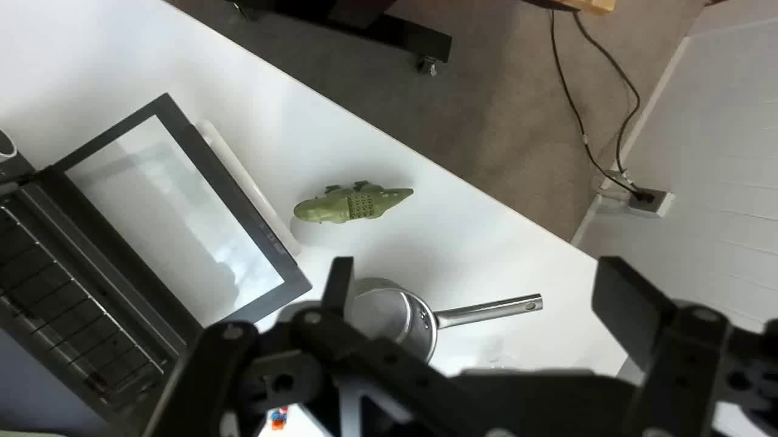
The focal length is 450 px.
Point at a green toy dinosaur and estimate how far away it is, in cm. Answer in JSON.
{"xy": [360, 202], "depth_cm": 57.9}
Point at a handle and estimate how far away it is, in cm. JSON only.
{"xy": [525, 304], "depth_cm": 63.0}
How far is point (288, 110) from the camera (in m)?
0.57
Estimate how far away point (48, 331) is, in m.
0.49
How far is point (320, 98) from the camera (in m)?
0.58
